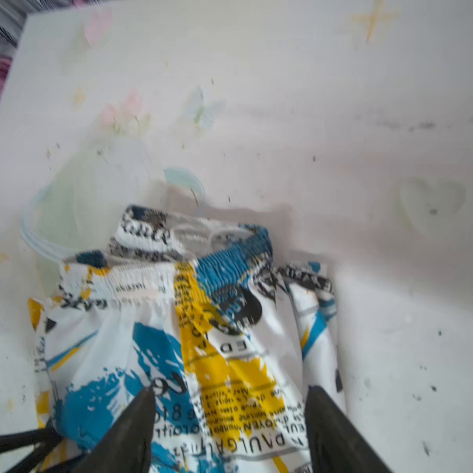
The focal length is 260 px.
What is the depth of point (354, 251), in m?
0.175
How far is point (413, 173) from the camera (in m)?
0.168
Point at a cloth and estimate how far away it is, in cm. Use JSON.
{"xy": [173, 311], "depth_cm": 16.8}
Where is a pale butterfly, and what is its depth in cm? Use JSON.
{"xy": [200, 114], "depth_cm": 24.8}
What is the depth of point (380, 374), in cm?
15.9
